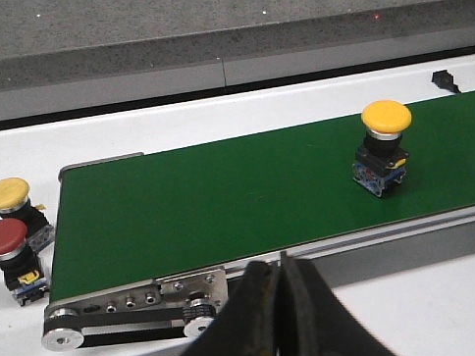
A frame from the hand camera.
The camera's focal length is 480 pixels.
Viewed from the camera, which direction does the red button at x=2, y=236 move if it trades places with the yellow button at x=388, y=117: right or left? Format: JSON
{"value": "right"}
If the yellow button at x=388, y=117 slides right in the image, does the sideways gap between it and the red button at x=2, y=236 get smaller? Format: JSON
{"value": "no"}
